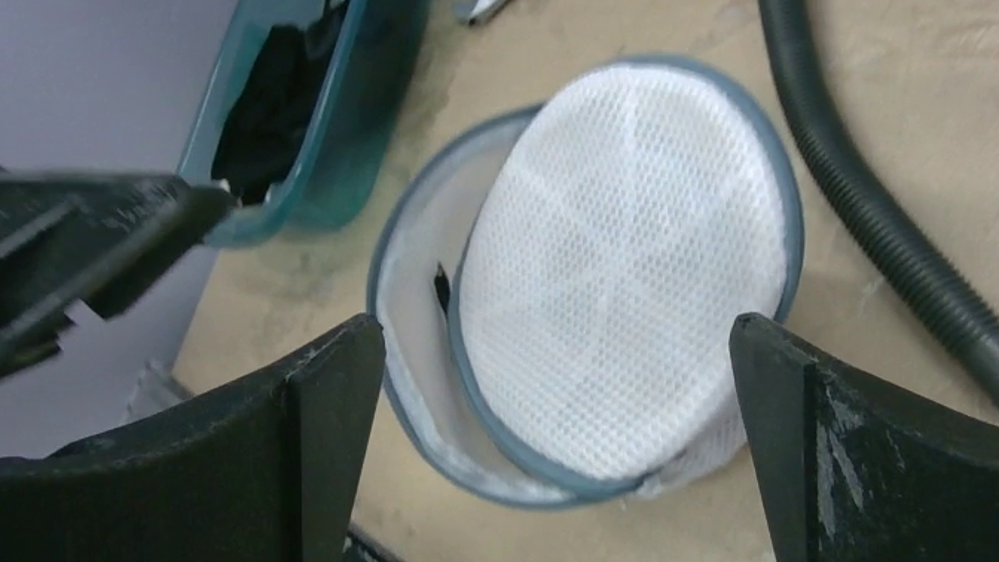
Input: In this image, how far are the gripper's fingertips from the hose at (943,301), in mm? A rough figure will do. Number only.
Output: 191
